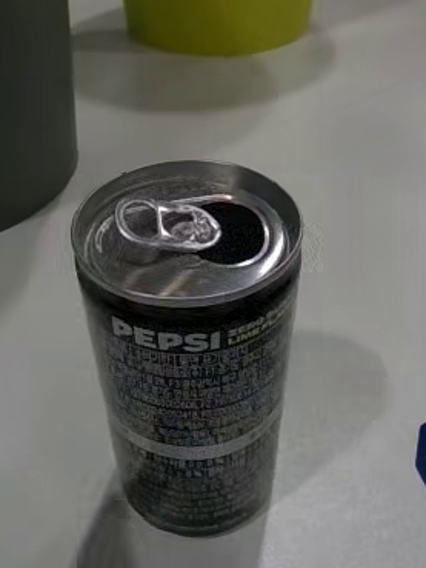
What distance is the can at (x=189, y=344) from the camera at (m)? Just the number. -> 0.129
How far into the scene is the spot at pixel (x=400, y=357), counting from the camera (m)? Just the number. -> 0.245
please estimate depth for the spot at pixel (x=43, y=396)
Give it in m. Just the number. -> 0.231
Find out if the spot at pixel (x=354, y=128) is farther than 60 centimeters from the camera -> No
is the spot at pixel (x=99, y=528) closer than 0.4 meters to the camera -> Yes
